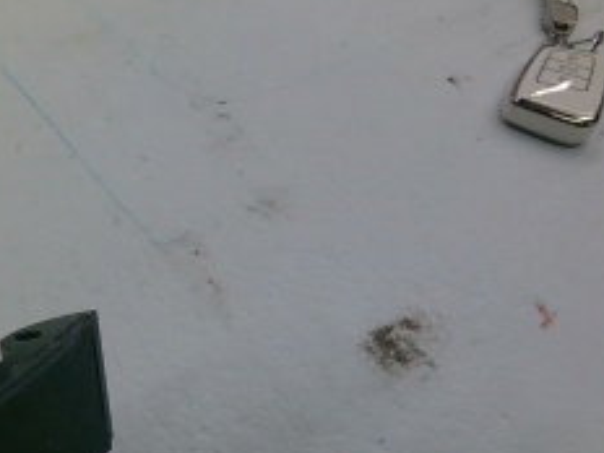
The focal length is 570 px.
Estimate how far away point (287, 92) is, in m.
0.26
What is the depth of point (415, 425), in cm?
16.9
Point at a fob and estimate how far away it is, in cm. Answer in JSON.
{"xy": [555, 102], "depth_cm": 24.9}
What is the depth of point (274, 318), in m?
0.19
